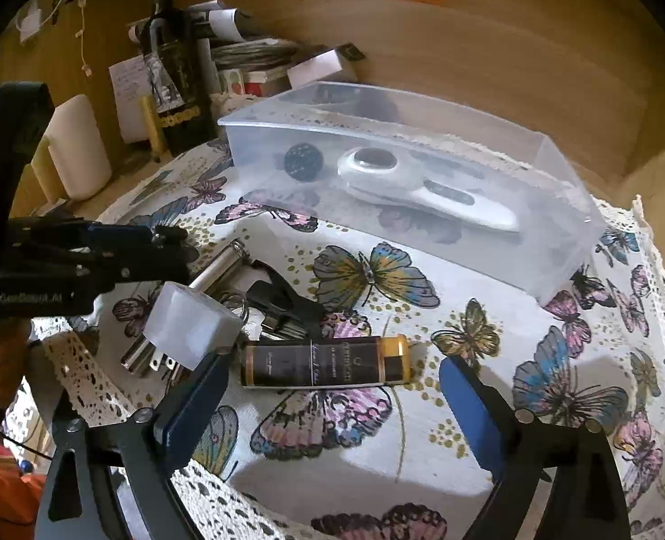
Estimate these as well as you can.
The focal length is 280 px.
The distance between the lens and point (506, 250) is 144 millimeters.
The distance between the lens and point (343, 162) is 155 millimeters.
The distance between the lens and point (187, 373) is 121 millimeters.
The distance between the lens and point (187, 332) is 103 millimeters.
The distance between the lens and point (187, 393) is 74 millimeters.
The distance between the lens and point (363, 238) is 186 millimeters.
The camera is separated from point (315, 239) by 185 millimeters.
Measured point to point, point (187, 393) and point (506, 250) are 175 millimeters apart.
